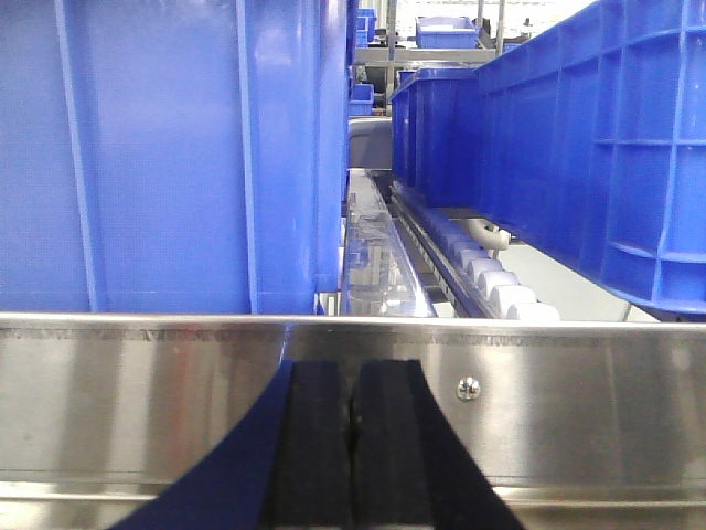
camera to the surface at column 585, row 377 distance pls
Give it in inches. Round it. Leave out the unit.

9

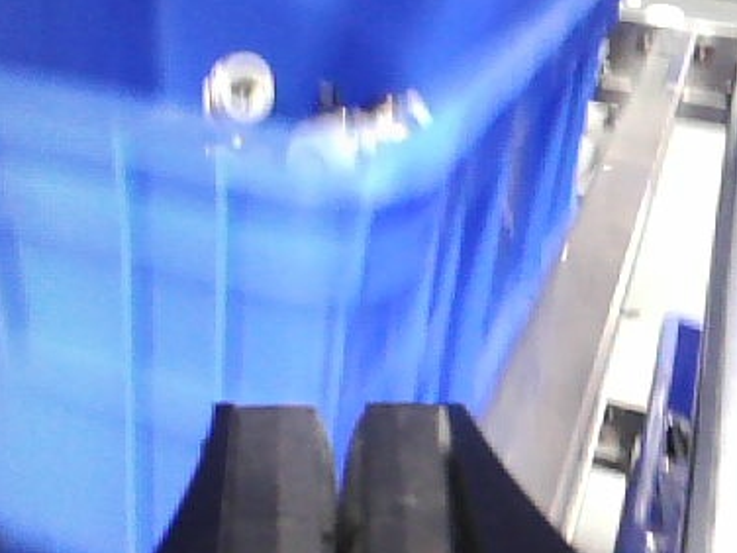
camera to the surface at column 718, row 528 distance pls
Give it in inches. Round it. Leave out the unit.

15

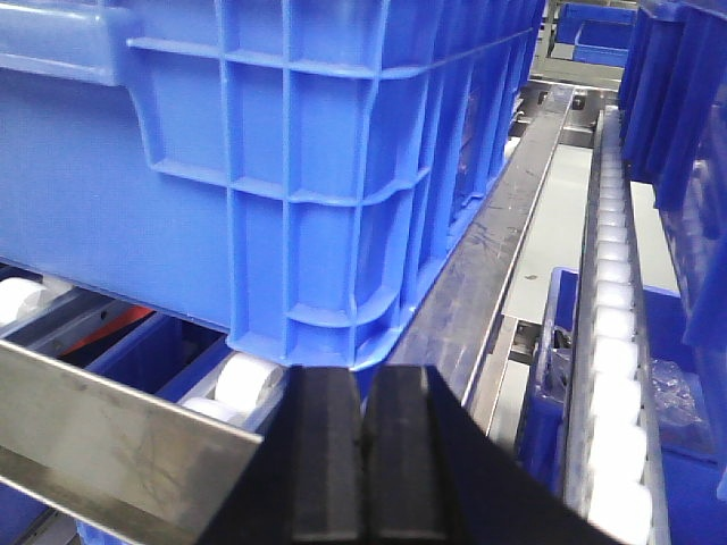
camera to the surface at column 414, row 143 distance pls
Give it in inches. Round it. Leave out the unit.

10

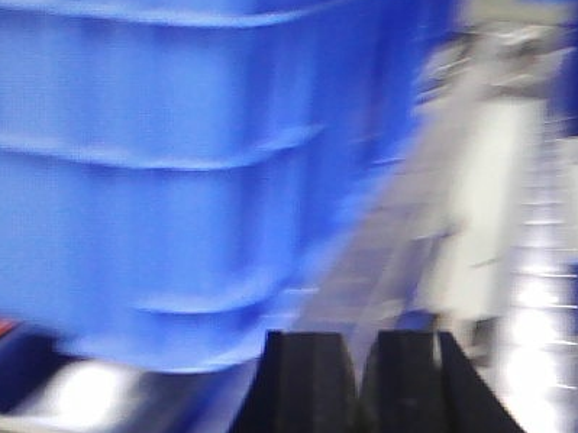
camera to the surface at column 367, row 425 distance pls
Give it in inches. Round it. Leave out the unit.

4

